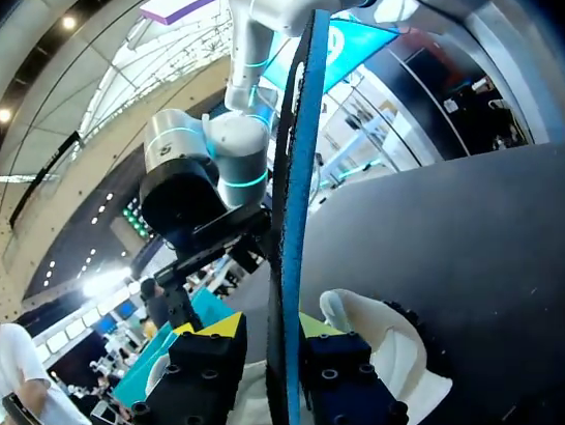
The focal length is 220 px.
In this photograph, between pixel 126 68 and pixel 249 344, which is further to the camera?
pixel 126 68

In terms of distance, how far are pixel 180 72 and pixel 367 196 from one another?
673.9cm

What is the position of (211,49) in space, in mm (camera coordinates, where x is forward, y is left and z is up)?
(4733, 1906, 4717)

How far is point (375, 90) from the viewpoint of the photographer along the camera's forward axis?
2482 millimetres

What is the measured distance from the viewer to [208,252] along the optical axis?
0.674ft

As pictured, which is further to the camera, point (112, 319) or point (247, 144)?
point (112, 319)

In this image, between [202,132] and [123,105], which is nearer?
[202,132]

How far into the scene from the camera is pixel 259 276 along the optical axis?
2.698 ft

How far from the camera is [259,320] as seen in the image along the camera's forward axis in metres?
0.472

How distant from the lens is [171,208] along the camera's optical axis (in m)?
0.172

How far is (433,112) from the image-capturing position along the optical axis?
1.327 metres

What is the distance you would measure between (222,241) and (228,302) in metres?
0.759

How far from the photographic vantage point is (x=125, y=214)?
5868 millimetres

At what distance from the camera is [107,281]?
5138mm

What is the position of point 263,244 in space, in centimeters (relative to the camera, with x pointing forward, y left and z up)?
(20.1, 1.8, -2.9)

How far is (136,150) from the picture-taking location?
5271mm

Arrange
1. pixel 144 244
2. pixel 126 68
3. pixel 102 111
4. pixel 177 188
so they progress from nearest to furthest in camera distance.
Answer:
pixel 177 188
pixel 126 68
pixel 102 111
pixel 144 244

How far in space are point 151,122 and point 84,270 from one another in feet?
26.408

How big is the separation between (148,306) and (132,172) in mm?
5551

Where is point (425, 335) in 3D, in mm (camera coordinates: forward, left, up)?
(147, -136, -109)

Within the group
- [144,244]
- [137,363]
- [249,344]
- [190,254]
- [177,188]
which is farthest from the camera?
[144,244]

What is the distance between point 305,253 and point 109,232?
7533mm

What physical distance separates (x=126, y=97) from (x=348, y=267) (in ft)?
23.625
